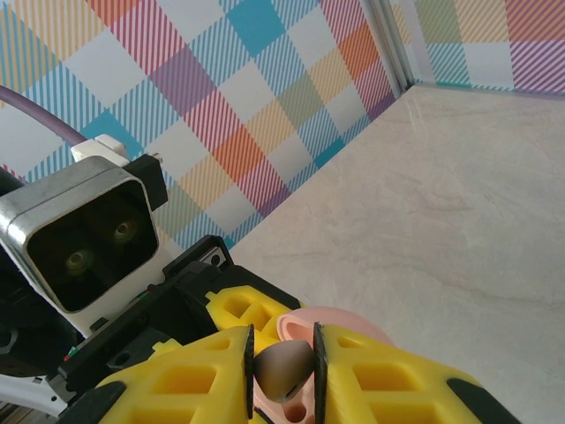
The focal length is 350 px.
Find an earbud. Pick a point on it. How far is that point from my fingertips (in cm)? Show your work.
Where the fingertips would meet: at (283, 344), depth ≈ 9.3 cm
Earbud: at (283, 367), depth ≈ 8.3 cm
Forward = object depth − fingertip depth = 8.3 − 9.3 = -1.0 cm
Right of the fingertips ≈ 0.0 cm
Down from the fingertips ≈ 0.2 cm
Total distance = √(forward² + right² + down²) = √((-1.0)² + 0.0² + 0.2²) = 1.0 cm
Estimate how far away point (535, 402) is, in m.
0.315
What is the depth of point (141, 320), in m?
0.144
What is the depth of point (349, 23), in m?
0.718
